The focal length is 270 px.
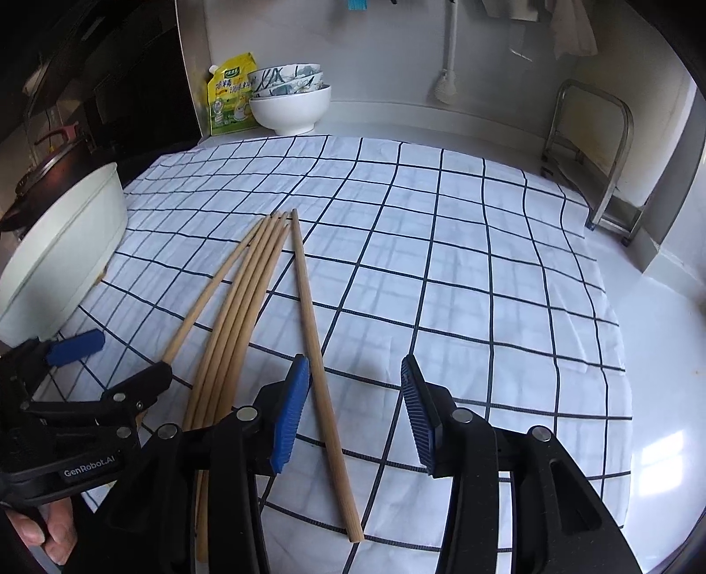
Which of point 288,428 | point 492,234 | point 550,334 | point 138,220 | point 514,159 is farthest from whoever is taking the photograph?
point 514,159

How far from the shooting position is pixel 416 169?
0.861 ft

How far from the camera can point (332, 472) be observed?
107mm

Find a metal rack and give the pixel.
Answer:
(591, 150)

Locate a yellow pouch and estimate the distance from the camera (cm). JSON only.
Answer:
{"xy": [232, 95], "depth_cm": 39.1}

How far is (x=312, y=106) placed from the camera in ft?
1.071

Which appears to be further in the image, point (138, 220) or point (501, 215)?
point (138, 220)

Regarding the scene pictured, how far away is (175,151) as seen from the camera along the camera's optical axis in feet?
1.431

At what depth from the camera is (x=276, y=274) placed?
183 millimetres

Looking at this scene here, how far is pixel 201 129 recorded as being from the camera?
418 mm

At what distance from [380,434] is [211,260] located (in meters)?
0.178

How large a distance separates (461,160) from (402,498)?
297mm

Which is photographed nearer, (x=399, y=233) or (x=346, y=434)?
(x=346, y=434)

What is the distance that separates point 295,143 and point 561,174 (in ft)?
1.234

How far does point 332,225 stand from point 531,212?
20.4 cm

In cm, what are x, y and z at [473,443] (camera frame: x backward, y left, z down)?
(-6.3, -3.3, 4.0)

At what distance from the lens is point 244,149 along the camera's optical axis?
31.9cm

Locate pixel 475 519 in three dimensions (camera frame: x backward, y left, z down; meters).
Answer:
(-0.039, -0.026, 0.046)

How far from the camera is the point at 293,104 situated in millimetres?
313

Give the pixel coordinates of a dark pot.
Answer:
(49, 176)
